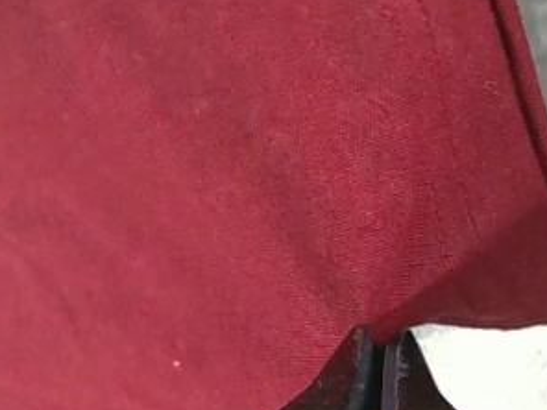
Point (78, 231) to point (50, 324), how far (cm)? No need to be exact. Approximately 5 cm
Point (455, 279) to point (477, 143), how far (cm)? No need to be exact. Approximately 4 cm
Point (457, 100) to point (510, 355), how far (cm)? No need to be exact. Approximately 8 cm
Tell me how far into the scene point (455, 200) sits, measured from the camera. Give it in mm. Approximately 169 mm
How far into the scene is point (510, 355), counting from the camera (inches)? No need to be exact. Approximately 8 in
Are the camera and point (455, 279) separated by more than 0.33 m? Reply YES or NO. NO
